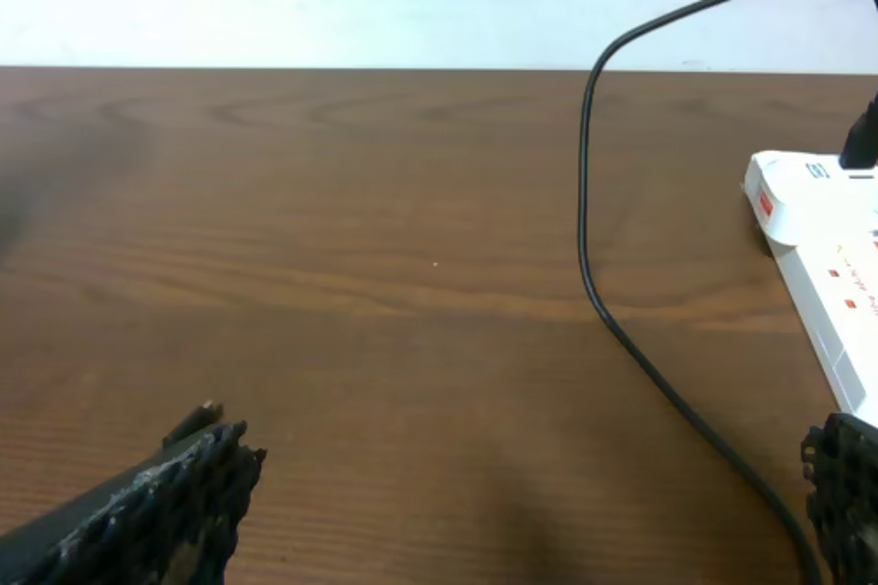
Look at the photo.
Laterally, the socket at [873, 296] lies away from the gripper tips by 17 centimeters right.
The scene depth at the socket at [873, 296] is 27 centimeters.
